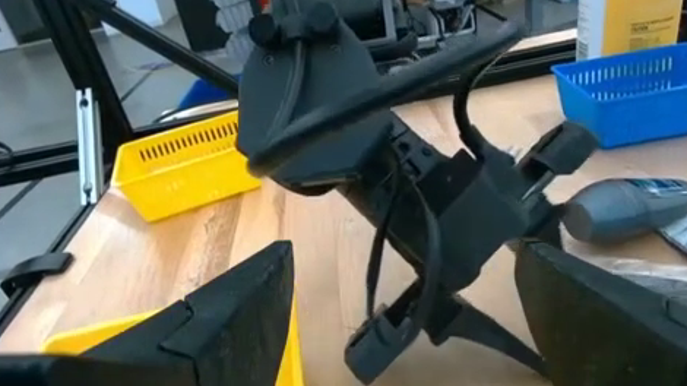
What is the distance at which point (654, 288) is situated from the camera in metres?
0.30

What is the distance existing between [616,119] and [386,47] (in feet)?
0.96

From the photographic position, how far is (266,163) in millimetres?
161

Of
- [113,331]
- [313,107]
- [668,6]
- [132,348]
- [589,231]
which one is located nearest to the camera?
[132,348]

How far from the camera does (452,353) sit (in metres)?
0.29

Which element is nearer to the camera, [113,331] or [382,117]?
[382,117]

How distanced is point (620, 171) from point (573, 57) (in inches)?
11.12

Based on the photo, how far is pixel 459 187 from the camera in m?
0.21

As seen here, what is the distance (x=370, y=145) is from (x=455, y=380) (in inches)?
6.31

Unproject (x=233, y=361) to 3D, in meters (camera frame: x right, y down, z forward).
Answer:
(-0.016, 0.025, 0.071)

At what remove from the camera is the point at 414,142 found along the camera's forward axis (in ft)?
0.85

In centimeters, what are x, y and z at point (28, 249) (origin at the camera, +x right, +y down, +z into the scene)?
(-141.1, 25.1, 214.5)

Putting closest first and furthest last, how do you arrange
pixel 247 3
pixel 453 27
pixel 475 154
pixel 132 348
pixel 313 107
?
pixel 132 348 < pixel 313 107 < pixel 475 154 < pixel 453 27 < pixel 247 3

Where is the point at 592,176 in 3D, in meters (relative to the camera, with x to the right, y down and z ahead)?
(0.224, -0.015, 0.415)

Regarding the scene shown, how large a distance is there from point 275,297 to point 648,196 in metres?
0.32

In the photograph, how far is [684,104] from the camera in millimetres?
415

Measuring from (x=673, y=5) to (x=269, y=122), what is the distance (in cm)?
52.5

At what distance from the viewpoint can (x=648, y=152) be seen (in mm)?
429

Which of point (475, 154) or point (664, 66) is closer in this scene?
point (475, 154)

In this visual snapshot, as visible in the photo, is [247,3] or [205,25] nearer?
[247,3]

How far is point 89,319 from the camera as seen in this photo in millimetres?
382

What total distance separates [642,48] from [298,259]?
0.45 m

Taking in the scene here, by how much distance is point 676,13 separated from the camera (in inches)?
19.60
